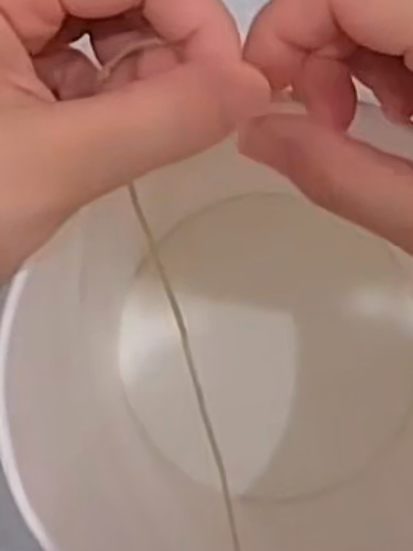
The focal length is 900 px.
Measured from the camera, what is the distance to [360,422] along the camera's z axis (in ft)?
1.26

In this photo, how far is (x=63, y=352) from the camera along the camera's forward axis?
313mm

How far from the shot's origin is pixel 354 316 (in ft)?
1.27

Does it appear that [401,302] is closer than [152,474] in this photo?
No

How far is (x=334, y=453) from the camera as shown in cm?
38.4

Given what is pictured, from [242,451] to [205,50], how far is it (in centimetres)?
20.9

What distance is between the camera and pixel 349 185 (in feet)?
0.75

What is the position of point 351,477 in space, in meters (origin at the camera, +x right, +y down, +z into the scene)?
(0.062, 0.086, 0.382)

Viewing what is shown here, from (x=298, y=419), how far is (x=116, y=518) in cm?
10.6

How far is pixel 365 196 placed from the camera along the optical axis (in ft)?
0.74

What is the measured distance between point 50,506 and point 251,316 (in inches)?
5.31

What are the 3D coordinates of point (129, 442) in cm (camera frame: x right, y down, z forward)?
(-2.9, 6.4, 35.0)

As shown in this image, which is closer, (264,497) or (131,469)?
(131,469)

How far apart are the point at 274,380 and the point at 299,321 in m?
0.03

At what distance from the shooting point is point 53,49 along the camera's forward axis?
254 millimetres

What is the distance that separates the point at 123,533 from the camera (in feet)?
0.99

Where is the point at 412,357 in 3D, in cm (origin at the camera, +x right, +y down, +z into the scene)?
(8.9, 3.5, 38.4)

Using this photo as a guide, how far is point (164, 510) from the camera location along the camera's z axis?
0.33m

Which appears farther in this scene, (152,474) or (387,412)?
(387,412)

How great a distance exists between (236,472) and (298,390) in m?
0.04
